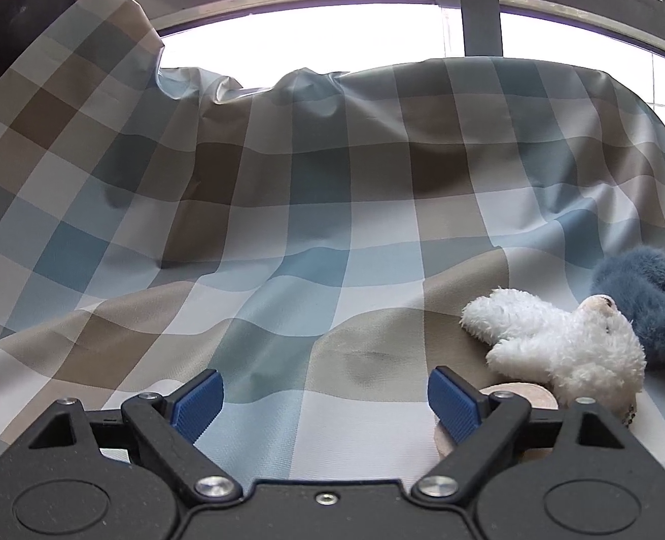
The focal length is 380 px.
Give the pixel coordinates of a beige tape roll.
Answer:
(542, 397)

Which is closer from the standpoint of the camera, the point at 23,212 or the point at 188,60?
the point at 23,212

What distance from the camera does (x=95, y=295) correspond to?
11.85 inches

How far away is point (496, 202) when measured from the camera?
338mm

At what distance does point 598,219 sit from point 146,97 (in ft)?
1.64

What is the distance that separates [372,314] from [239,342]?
7.9 cm

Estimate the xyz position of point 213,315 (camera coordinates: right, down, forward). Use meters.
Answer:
(-0.083, 0.031, 0.256)

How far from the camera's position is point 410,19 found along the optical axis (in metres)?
0.58

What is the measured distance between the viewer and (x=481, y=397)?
0.10 meters

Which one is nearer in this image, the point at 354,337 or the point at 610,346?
the point at 610,346

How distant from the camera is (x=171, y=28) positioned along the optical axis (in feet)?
1.99

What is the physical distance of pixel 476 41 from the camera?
47.8 cm

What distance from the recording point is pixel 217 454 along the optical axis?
14.4 centimetres

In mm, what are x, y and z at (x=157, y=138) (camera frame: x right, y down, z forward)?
(-192, -148, 369)

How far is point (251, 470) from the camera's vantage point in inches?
5.32

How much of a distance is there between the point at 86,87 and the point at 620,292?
54.0 centimetres

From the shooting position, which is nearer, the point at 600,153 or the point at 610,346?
the point at 610,346

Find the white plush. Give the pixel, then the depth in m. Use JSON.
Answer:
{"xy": [563, 341], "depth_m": 0.144}

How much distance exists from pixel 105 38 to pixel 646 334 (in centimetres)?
59.7
